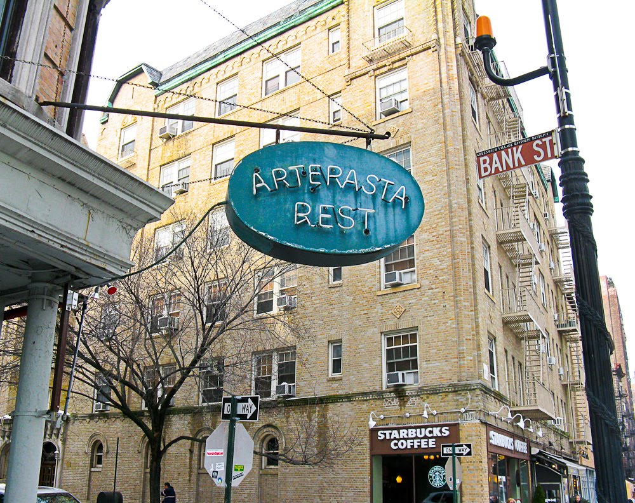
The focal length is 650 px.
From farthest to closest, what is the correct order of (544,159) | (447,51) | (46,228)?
1. (447,51)
2. (544,159)
3. (46,228)

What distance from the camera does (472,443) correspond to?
64.3 ft

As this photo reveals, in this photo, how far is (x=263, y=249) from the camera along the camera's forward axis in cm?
734

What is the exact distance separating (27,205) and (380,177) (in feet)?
13.2

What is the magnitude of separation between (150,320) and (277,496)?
307 inches

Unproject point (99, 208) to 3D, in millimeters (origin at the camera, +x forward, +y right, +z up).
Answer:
(7156, -2384, 468)

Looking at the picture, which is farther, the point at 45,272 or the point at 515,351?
the point at 515,351

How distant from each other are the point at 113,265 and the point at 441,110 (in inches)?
749

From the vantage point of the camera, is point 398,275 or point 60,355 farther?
point 398,275

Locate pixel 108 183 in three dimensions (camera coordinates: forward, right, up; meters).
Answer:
(7.05, -2.24, 0.73)

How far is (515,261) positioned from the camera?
1111 inches

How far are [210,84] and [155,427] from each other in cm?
1885

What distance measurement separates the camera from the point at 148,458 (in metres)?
27.0

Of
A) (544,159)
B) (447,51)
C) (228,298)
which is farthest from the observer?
(447,51)

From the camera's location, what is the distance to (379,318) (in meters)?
22.9

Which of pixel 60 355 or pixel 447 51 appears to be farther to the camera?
pixel 447 51

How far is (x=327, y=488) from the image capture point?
21891 mm

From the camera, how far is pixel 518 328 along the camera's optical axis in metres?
25.8

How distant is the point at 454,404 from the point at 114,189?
51.3 ft

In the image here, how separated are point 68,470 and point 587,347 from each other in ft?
92.1

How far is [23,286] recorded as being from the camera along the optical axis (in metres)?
7.75

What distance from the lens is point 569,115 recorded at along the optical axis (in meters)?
6.80

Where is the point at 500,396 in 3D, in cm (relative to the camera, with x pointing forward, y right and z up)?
(2212, 617, -490)
